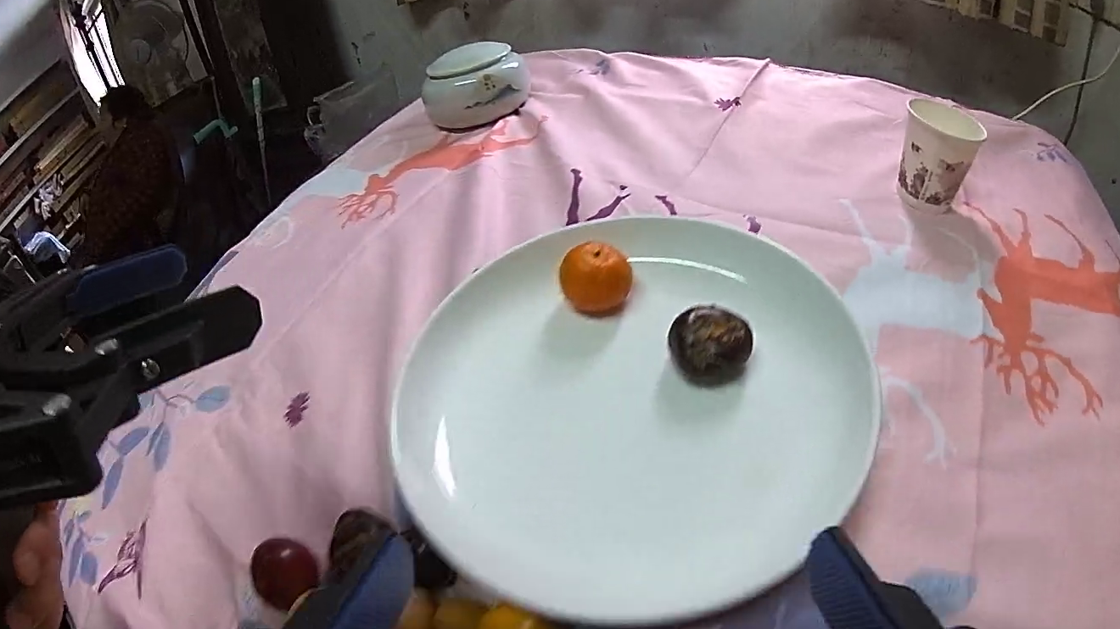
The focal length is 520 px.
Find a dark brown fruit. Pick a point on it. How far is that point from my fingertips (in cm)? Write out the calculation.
Where the fingertips would meet: pixel (618, 536), depth ~ 12.9 cm
Dark brown fruit: pixel (710, 343), depth ~ 26.7 cm
Ahead = object depth - fingertip depth = 26.7 - 12.9 = 13.8 cm
Right of the fingertips ~ 4.9 cm
Down from the fingertips ~ -6.2 cm
Straight-line distance = sqrt(ahead**2 + right**2 + down**2) = sqrt(13.8**2 + 4.9**2 + (-6.2)**2) = 15.9 cm
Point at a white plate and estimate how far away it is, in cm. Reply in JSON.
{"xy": [536, 517], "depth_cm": 24.7}
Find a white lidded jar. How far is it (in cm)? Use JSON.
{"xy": [477, 86], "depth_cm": 51.3}
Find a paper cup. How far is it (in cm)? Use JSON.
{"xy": [941, 154], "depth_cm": 31.4}
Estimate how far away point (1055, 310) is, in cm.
27.1
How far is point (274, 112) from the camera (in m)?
1.262
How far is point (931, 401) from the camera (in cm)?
25.6
